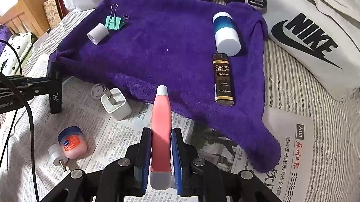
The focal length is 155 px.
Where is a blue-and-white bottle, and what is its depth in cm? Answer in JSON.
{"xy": [225, 34], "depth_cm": 19.0}
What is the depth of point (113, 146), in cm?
17.1
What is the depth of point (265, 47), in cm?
22.1
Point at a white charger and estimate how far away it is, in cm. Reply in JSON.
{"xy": [115, 107], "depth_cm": 16.7}
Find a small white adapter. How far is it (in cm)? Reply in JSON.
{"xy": [56, 156], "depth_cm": 14.6}
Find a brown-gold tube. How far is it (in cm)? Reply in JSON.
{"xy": [223, 80], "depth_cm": 18.1}
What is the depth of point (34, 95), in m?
0.148
